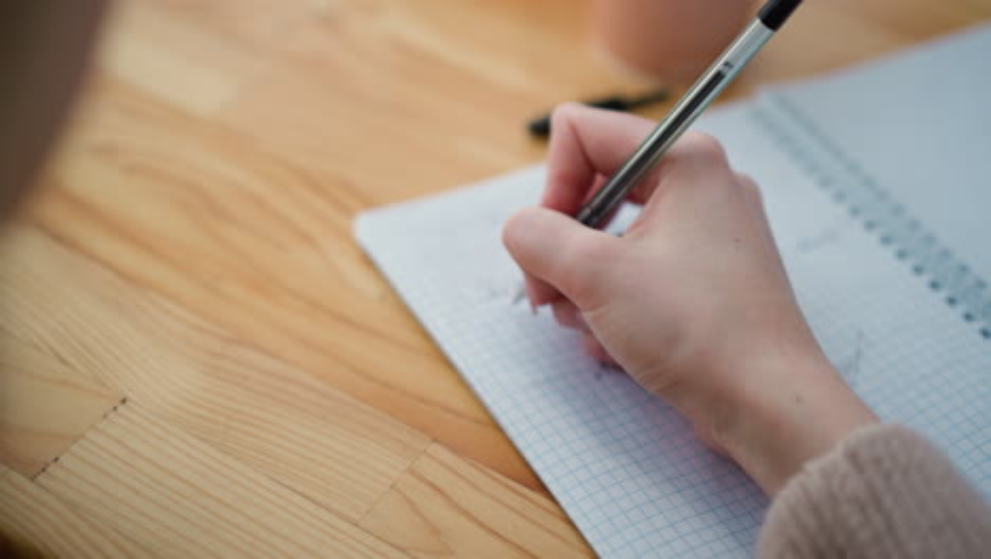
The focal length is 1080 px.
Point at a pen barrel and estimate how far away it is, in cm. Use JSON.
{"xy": [676, 123], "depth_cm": 34.4}
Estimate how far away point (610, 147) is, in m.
0.375
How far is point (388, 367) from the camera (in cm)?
37.0
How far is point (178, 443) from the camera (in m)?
0.342
